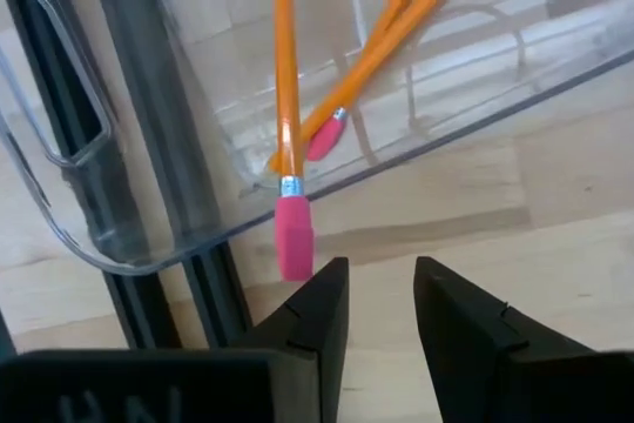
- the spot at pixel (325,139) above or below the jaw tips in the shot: Above
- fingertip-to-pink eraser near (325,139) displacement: Left by 2 centimetres, then up by 2 centimetres, then forward by 10 centimetres
